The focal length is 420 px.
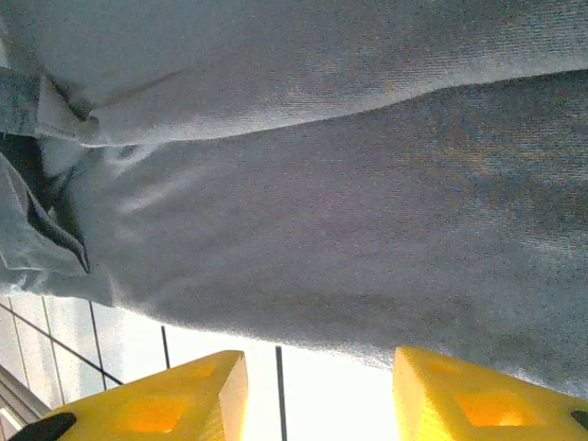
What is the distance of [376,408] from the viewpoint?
0.173m

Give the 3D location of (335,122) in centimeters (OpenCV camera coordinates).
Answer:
(1.5, -3.6, 15.3)

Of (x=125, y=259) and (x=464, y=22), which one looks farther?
(x=125, y=259)

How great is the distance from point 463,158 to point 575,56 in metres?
0.039

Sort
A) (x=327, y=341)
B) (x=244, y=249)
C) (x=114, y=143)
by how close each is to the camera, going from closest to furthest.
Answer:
(x=327, y=341) < (x=244, y=249) < (x=114, y=143)

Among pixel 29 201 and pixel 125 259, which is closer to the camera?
pixel 125 259

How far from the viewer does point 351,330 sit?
0.551 ft

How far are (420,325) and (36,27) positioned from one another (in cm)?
29.0

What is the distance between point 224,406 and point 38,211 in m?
0.289

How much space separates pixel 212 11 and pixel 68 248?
8.41 inches

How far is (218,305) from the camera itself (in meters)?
0.211

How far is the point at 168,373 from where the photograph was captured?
0.079 metres

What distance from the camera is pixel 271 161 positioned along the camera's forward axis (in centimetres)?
17.6

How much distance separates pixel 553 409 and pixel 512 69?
89mm

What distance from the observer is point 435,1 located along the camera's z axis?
0.401 ft

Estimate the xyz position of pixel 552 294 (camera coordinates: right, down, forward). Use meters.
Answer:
(0.076, 0.022, 0.118)

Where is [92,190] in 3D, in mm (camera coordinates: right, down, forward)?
(-133, -20, 280)

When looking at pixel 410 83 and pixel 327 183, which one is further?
pixel 327 183

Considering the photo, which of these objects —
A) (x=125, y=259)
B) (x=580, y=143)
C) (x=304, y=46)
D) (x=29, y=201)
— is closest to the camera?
(x=580, y=143)

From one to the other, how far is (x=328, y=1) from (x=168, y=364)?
0.233 m

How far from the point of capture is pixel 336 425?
0.189 metres

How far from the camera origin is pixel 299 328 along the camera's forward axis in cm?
18.1

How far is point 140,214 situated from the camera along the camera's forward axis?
0.247 meters
